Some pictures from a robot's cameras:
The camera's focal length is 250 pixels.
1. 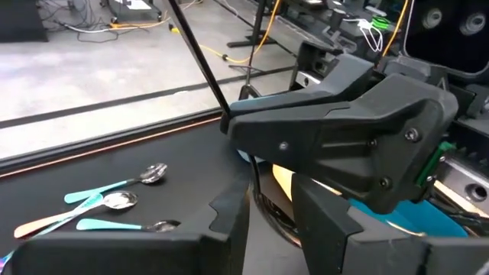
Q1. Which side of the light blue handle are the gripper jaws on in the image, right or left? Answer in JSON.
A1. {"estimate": "right"}

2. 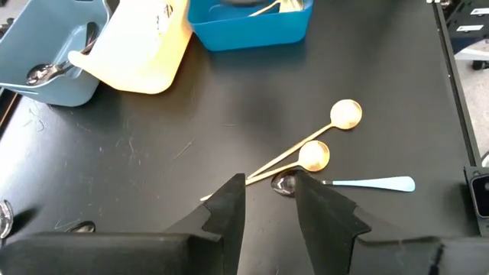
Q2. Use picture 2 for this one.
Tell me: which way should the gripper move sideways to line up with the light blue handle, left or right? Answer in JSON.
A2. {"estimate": "right"}

